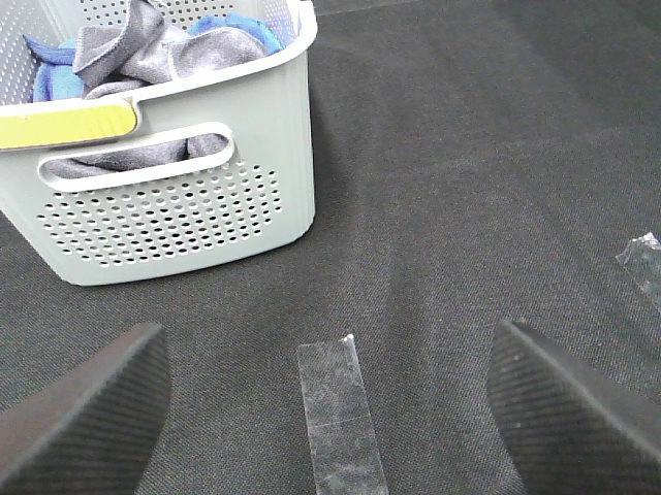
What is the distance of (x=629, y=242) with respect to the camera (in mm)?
441

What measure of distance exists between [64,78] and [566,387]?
53.2 centimetres

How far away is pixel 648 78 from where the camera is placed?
23.31 inches

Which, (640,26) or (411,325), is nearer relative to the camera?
(411,325)

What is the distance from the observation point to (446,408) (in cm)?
35.7

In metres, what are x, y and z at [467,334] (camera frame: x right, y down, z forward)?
(0.107, 0.084, 0.393)

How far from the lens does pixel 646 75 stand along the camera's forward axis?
59.6 cm

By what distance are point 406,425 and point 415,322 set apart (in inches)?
3.16

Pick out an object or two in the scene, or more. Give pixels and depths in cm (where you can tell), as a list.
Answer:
- bright blue cloth (240, 23)
- greyish-purple towel (145, 47): 44.9 cm
- grey perforated basket (186, 205): 37.2 cm

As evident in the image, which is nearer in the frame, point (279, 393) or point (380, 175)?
point (279, 393)

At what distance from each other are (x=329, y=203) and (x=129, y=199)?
193mm

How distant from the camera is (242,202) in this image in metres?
0.388

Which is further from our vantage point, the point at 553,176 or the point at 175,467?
the point at 553,176

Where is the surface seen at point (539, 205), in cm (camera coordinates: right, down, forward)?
(19.5, -1.8, 47.4)

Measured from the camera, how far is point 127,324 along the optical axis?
0.411 m

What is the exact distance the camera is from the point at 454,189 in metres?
0.493

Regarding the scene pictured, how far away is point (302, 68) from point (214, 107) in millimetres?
62

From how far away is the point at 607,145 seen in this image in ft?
1.712
